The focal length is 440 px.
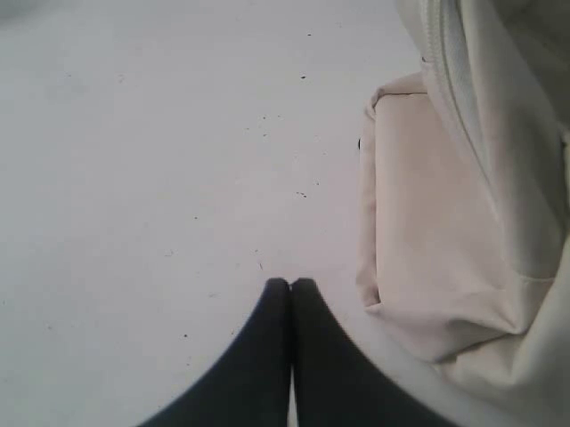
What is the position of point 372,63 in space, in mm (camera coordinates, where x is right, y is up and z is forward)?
(89, 131, 440)

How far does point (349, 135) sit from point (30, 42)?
430mm

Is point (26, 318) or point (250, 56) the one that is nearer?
point (26, 318)

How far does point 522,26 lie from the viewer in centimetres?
16.9

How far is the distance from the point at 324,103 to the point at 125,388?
0.897ft

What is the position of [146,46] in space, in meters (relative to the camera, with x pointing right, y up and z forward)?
(-0.158, 0.170, 0.509)

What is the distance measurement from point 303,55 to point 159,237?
266 millimetres

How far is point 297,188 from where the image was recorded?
316 mm

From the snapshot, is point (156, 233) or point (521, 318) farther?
point (156, 233)

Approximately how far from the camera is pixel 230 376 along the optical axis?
73mm

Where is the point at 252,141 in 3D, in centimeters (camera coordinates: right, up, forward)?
(-2.6, 4.3, 36.1)

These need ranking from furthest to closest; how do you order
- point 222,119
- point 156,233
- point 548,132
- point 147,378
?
point 222,119
point 156,233
point 147,378
point 548,132

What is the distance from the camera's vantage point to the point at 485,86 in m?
0.144

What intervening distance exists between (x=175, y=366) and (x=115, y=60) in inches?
14.64

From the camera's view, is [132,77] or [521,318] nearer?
[521,318]

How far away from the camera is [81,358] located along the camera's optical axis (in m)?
0.240

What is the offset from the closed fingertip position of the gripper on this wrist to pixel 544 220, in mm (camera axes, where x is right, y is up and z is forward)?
(87, 23, 32)

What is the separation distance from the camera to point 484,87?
0.473 ft

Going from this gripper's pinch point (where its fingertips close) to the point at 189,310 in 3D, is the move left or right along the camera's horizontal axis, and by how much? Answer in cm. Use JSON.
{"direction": "left", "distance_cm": 5.6}

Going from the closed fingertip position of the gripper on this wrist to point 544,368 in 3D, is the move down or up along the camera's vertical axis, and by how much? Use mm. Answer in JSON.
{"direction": "down", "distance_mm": 31}

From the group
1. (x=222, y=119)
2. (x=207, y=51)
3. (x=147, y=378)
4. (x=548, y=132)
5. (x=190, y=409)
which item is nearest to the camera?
(x=190, y=409)

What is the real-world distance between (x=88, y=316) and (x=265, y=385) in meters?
0.222

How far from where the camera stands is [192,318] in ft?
0.820

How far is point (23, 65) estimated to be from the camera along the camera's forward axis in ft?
1.629

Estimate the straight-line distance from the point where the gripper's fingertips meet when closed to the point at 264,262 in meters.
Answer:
0.153

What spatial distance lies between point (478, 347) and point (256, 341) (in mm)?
138

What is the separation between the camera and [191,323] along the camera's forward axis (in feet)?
0.813
